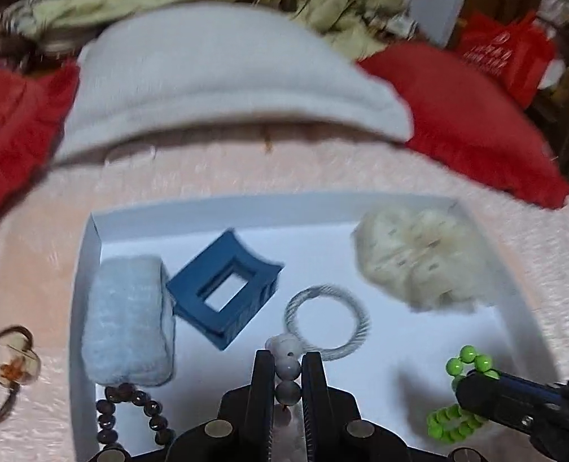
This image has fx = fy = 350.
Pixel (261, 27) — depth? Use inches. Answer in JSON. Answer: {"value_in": 14.1}
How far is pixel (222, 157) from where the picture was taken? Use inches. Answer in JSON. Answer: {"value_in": 13.6}
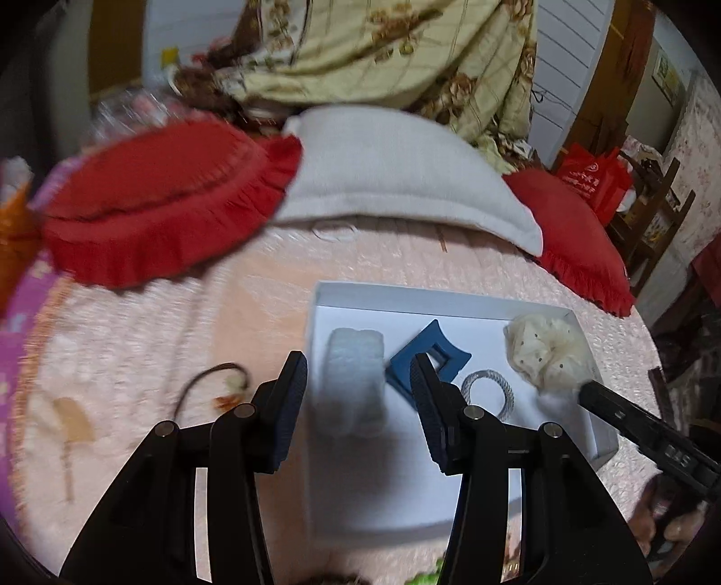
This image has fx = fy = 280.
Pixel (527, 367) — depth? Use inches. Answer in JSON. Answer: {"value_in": 9.5}
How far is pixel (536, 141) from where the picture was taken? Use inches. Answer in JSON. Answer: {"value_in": 34.8}
